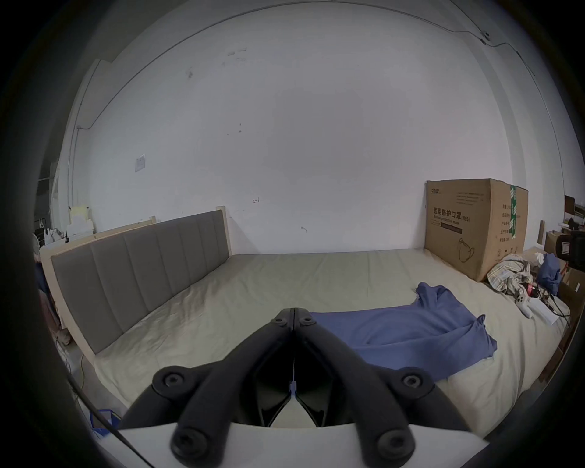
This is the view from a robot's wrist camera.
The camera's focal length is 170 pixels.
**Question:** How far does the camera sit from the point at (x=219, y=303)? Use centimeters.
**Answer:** about 62.7 cm

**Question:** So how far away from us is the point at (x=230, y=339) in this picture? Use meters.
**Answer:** about 0.439 m

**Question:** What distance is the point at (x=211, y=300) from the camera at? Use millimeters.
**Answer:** about 654 mm

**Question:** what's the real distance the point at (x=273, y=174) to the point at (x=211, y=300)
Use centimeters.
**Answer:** about 87.8 cm

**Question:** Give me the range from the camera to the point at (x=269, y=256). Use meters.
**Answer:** about 1.208 m

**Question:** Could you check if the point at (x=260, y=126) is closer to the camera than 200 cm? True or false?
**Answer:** true

